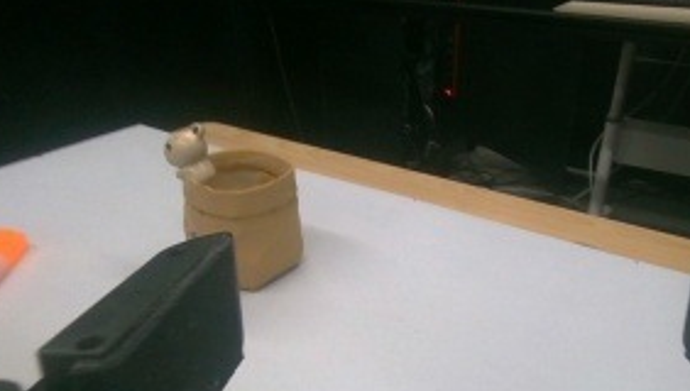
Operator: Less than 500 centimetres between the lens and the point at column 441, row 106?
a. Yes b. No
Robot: a
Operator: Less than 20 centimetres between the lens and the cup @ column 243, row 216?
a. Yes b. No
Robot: b
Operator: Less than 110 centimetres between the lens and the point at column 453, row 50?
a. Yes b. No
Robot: b
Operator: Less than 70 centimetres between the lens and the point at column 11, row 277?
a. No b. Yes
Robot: b
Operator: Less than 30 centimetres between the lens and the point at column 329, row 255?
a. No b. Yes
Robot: a
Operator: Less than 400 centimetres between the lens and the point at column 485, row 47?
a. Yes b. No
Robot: a
